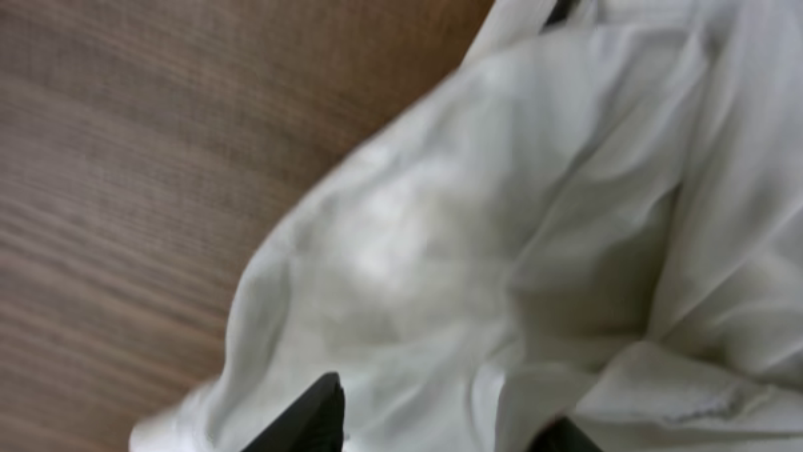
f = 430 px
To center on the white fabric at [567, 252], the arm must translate right.
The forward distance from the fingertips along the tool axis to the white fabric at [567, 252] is 3 centimetres.
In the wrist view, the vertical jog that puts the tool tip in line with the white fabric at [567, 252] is 2 centimetres up.
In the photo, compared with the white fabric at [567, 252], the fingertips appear lower.
